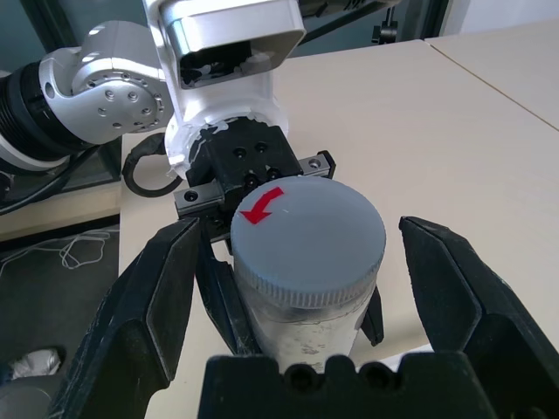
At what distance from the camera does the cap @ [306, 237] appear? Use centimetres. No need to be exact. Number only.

12

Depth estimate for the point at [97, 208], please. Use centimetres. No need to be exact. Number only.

144

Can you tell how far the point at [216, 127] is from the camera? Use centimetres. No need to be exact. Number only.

18

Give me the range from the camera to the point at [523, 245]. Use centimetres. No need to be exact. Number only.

35

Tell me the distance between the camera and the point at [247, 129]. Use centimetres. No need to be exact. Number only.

18

